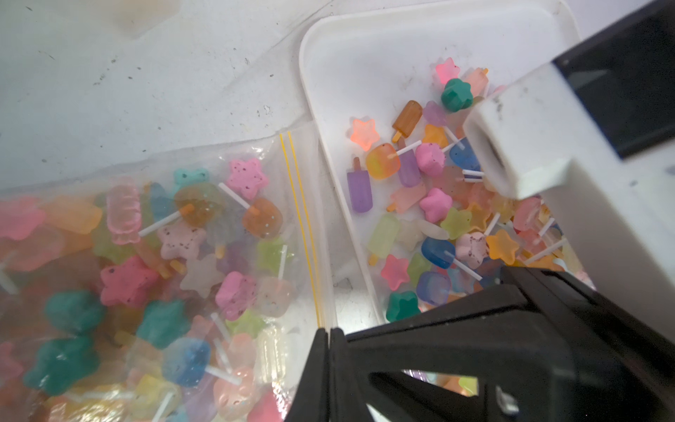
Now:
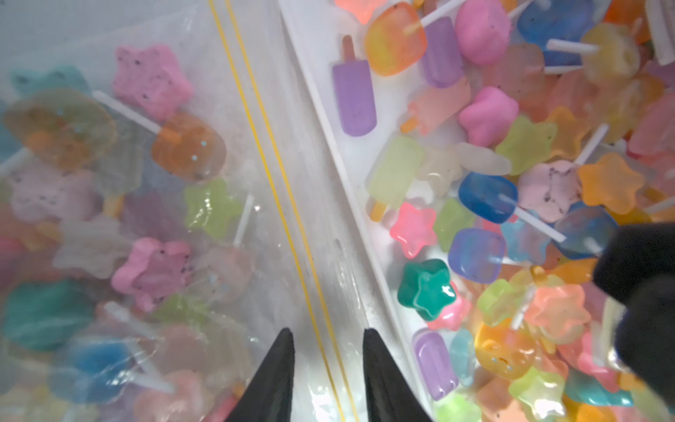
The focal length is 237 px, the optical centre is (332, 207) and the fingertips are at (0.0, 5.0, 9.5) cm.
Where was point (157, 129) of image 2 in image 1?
[248, 207]
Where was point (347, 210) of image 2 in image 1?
[355, 259]
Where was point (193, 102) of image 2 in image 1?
[265, 191]
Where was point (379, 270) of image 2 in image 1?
[374, 297]
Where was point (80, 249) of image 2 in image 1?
[195, 278]
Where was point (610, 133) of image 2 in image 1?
[501, 218]
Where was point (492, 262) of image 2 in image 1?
[443, 293]
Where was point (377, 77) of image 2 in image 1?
[373, 179]
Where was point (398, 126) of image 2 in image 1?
[385, 208]
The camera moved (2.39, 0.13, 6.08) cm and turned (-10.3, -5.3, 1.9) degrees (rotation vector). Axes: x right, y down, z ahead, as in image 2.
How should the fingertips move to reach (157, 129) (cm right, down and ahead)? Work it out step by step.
In image 1: (248, 207)
Lens distortion: small
With the camera's turn undone = (248, 207) rotated by (10.3, 5.3, -1.9) degrees = (270, 167)
Parallax in x = 270 - 157 = 113 px
Pixels from centre = 270 - 332 = -62 px
Depth = (focal length · move right - pixels from centre · move ahead) / parallax = (237 · 2.39 - (-62) · 6.08) / 113 = (566.43 - (-376.96)) / 113 = 943.39 / 113 = 8.3 cm
Right of the camera ≈ -6.2 cm
Down from the camera ≈ -2.6 cm
From the fingertips = (right, down, depth) - fingertips = (-6.2, -2.6, 8.3) - (0.0, 5.0, 9.5) = (-6.2, -7.6, -1.2) cm
Between the fingers? no
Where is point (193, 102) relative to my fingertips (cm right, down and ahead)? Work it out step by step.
In image 1: (265, 191)
Lens distortion: small
With the camera's turn undone = (265, 191) rotated by (10.3, 5.3, -1.9) degrees = (285, 150)
Parallax in x = 285 - 193 = 92 px
Pixels from centre = 285 - 332 = -47 px
Depth = (focal length · move right - pixels from centre · move ahead) / parallax = (237 · 2.39 - (-47) · 6.08) / 92 = (566.43 - (-285.76)) / 92 = 852.19 / 92 = 9.3 cm
Right of the camera ≈ -5.5 cm
Down from the camera ≈ -3.9 cm
From the fingertips = (right, down, depth) - fingertips = (-5.5, -3.9, 9.3) - (0.0, 5.0, 9.5) = (-5.5, -8.9, -0.2) cm
Between the fingers? no
